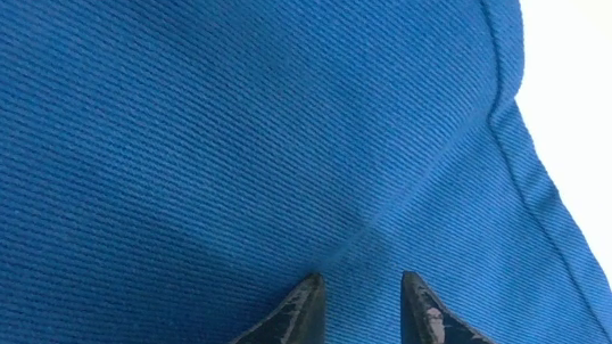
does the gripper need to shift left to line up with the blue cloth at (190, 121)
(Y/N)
Y
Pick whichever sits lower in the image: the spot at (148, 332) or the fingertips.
the spot at (148, 332)
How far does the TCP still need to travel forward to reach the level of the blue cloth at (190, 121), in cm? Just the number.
1.1
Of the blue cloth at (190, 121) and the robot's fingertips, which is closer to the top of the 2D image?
the blue cloth at (190, 121)
